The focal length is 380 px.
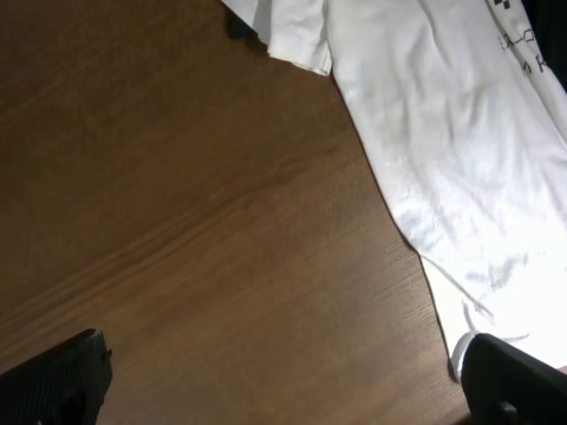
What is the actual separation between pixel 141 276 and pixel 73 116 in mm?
157

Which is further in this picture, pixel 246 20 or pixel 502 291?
pixel 502 291

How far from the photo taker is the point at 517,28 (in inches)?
13.63

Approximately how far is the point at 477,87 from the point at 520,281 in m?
0.195

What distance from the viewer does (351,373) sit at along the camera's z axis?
1.257 feet

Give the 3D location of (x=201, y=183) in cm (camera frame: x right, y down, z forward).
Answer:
(-7.6, -2.7, 35.4)

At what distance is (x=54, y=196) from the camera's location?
346mm

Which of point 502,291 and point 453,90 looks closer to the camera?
point 453,90

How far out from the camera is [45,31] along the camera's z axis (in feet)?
1.093

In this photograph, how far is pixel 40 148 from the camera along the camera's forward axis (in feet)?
1.120

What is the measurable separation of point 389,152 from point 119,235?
0.262 m

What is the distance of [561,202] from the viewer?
0.373 m

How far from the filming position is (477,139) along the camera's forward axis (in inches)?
14.09

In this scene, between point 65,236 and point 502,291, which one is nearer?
point 65,236

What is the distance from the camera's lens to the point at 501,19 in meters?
0.343

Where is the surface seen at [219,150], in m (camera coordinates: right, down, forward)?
(-0.059, -0.057, 0.353)

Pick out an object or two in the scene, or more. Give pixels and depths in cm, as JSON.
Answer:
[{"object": "white T-shirt", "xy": [467, 154], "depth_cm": 36.0}]

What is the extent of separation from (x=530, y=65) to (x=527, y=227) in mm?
153
